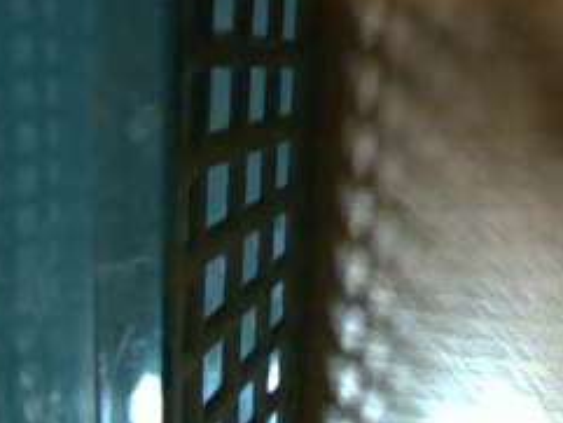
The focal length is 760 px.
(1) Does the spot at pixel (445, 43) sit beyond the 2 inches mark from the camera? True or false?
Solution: true
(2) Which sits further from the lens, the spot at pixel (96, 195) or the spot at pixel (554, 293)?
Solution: spot at pixel (96, 195)
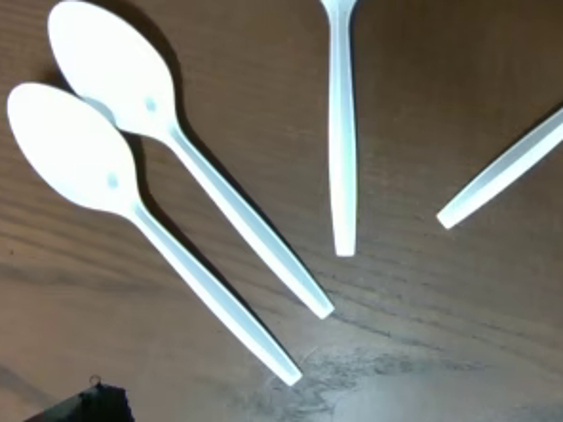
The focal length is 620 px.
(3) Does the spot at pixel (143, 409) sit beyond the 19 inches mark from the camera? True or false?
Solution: false
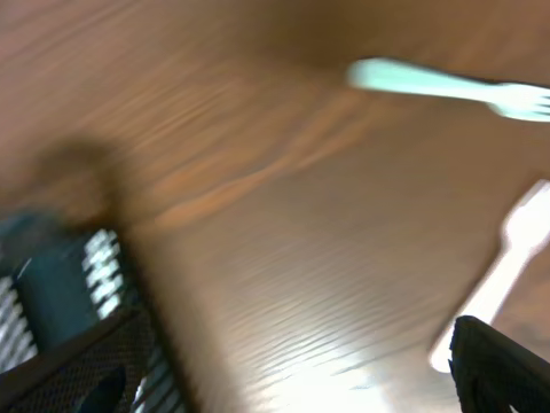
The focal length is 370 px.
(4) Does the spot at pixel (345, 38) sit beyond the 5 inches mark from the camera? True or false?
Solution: true
